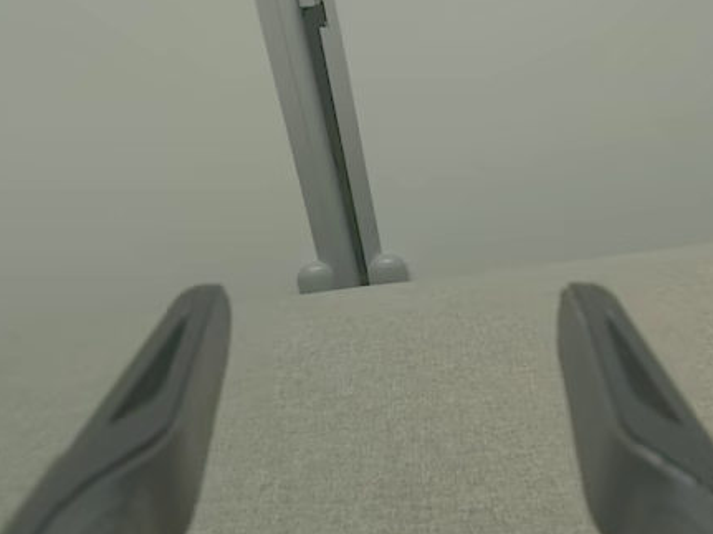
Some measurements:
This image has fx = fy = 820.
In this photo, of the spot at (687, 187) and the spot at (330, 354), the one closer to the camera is the spot at (330, 354).
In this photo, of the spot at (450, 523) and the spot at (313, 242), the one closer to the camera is the spot at (450, 523).
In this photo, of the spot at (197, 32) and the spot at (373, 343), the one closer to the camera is the spot at (373, 343).
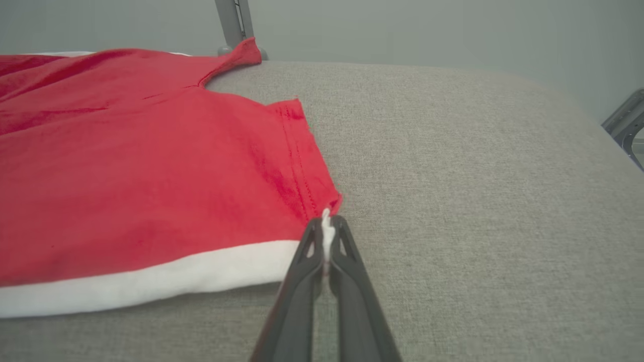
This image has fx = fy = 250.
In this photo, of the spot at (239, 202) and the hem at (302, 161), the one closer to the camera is the spot at (239, 202).
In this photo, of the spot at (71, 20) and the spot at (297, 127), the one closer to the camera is the spot at (297, 127).
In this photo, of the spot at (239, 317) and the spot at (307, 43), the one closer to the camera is the spot at (239, 317).
